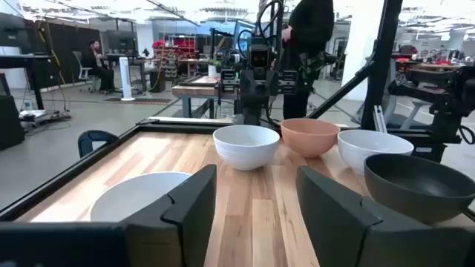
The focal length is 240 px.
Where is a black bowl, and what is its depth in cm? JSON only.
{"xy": [393, 175], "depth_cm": 46.0}
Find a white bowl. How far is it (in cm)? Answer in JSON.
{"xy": [134, 193], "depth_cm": 33.2}
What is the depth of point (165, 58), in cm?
519.5
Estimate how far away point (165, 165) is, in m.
0.552
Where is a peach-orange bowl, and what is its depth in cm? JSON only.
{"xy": [309, 142], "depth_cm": 57.0}
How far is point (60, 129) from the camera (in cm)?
339.8
